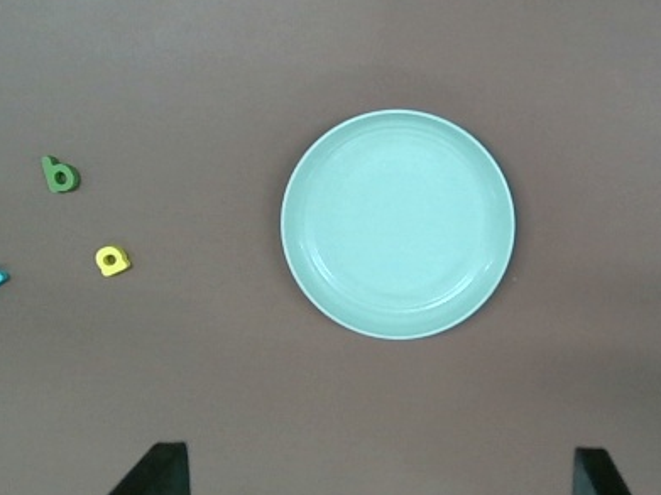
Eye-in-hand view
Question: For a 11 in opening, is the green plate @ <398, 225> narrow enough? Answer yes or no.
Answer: Yes

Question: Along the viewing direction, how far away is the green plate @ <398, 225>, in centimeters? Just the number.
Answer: 57.9

